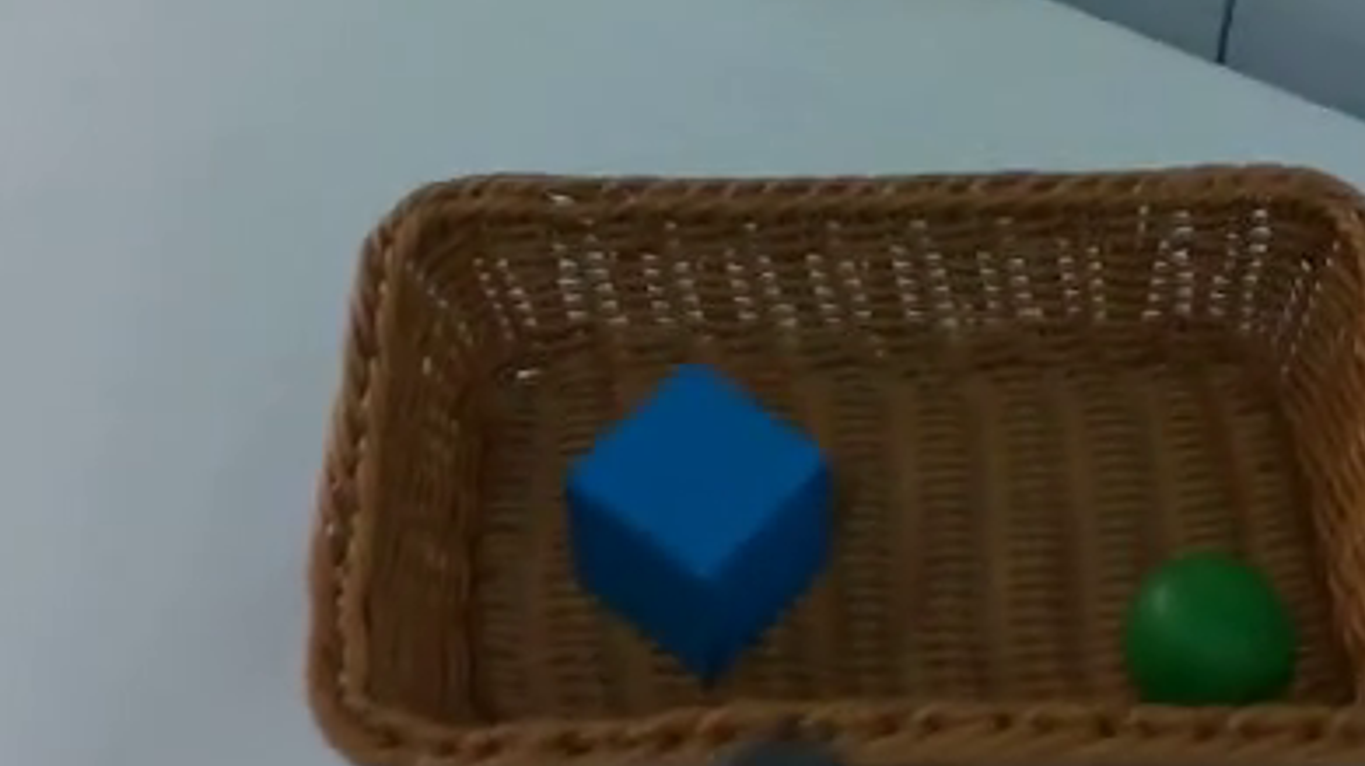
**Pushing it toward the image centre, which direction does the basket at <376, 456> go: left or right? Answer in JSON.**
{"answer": "right"}

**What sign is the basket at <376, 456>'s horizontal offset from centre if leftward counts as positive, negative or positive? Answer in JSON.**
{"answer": "positive"}

